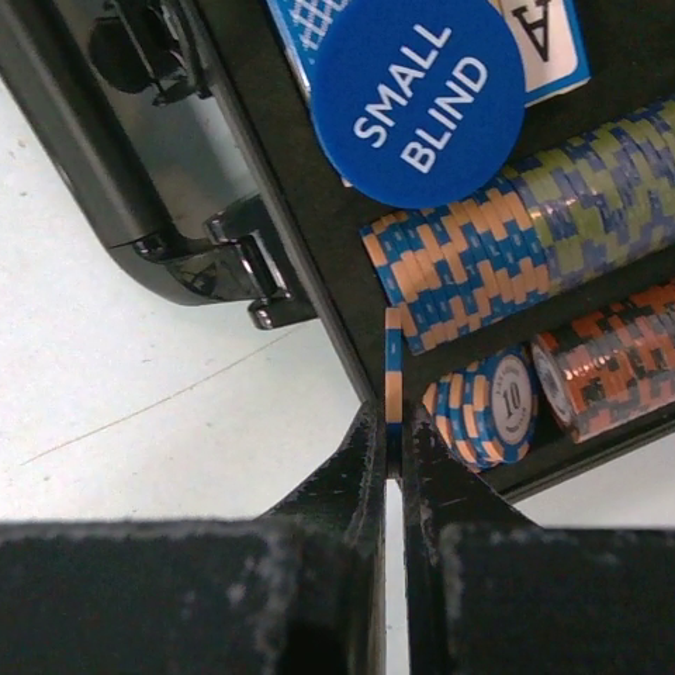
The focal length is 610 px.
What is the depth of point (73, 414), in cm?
21.9
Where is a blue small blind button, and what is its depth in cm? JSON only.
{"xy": [419, 76], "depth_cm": 13.1}
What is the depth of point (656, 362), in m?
0.173
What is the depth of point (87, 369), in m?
0.214
